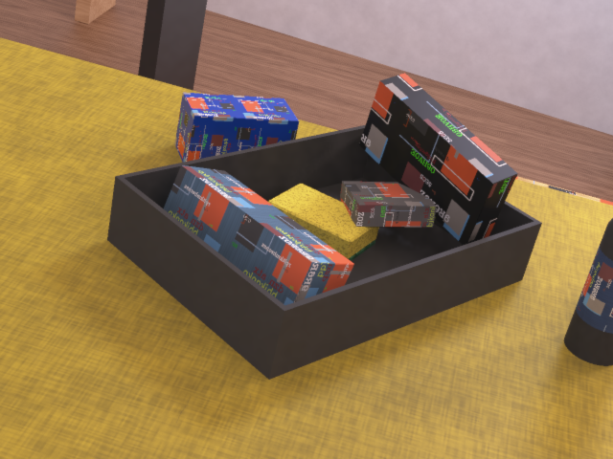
1. Which of the point at (209,46) and the point at (441,248) is at the greater distance from the camera?
the point at (209,46)
2. For this image, determine the depth of the box near (437,158).
119.1cm
3. Find the depth of the point at (476,354).
108.4cm
4. What distance is the sponge near (326,220) from the camera at?
119.0cm
